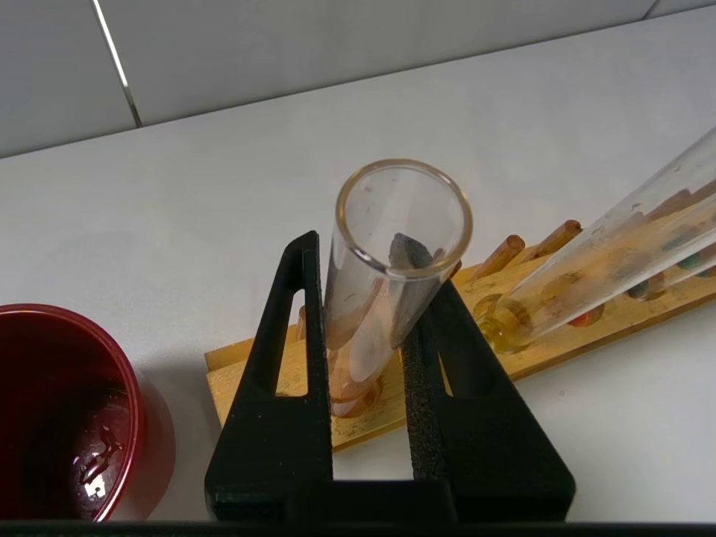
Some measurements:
I want to know how far the surface at [324, 108] is from the surface at [83, 415]. Report lengths in inches. Number only. 9.0
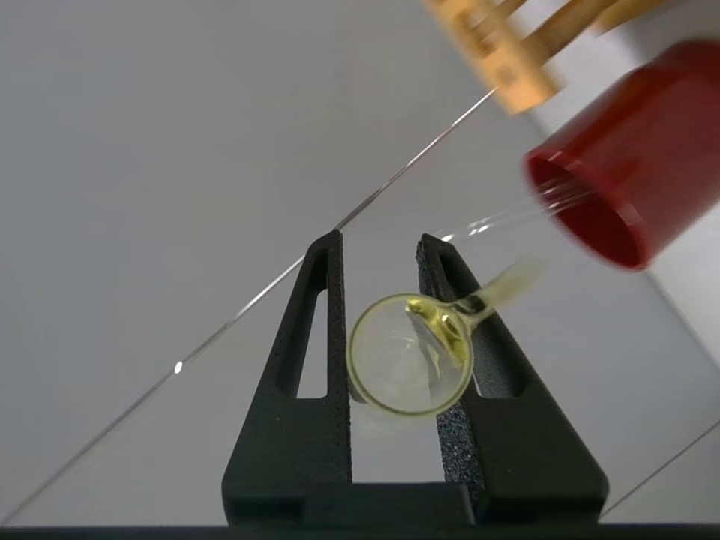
I want to know how far the surface at [708, 334] is from the surface at [219, 454]. Report lengths in inches. Number only. 18.6
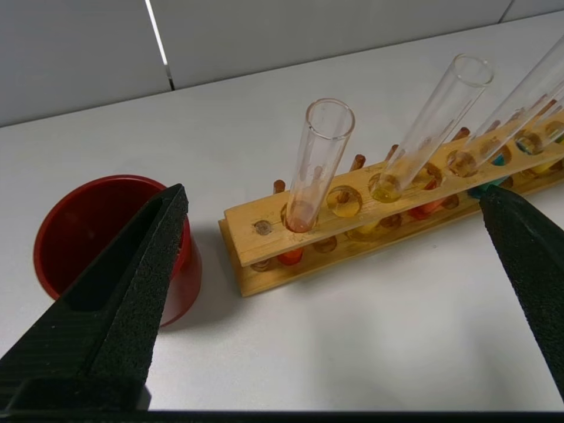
I want to know how far the surface at [446, 37] is from the surface at [124, 220]. Report lengths in inches. Number only. 16.0
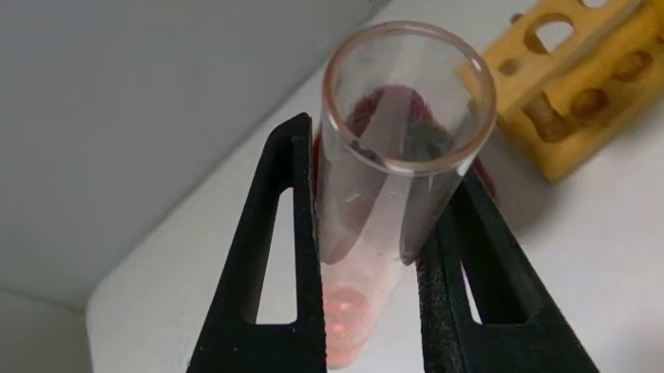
I want to know how far the surface at [571, 208] is from the surface at [126, 162]. Report lengths in inches. Number only. 13.5
